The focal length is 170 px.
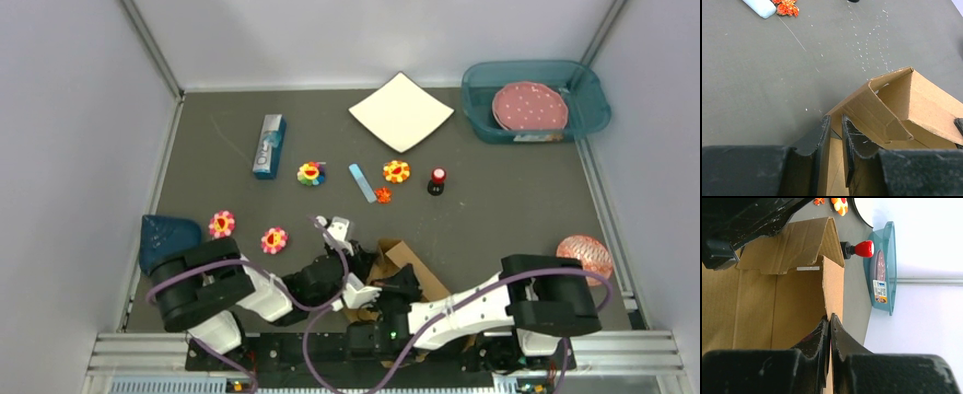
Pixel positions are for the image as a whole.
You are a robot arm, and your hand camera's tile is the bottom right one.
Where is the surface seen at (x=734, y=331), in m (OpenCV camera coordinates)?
(-0.095, 0.034, 0.160)

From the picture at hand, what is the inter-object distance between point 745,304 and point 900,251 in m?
0.736

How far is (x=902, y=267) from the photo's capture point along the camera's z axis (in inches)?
31.95

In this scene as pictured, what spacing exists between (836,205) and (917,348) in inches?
22.30

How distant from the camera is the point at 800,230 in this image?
143 millimetres

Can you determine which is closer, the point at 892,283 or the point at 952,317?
the point at 952,317

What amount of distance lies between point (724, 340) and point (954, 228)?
0.774 meters

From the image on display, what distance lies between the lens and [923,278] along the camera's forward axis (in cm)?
80.9

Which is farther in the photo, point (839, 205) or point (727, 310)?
point (839, 205)

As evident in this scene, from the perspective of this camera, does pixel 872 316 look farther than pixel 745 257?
Yes

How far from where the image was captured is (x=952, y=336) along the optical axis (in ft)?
1.985

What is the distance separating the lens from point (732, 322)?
0.520 ft

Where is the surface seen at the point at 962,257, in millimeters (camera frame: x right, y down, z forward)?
(543, -159, 676)

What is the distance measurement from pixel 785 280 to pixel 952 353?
0.639 meters

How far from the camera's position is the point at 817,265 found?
0.137 metres

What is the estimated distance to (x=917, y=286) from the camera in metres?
0.814

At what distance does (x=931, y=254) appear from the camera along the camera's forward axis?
710 mm
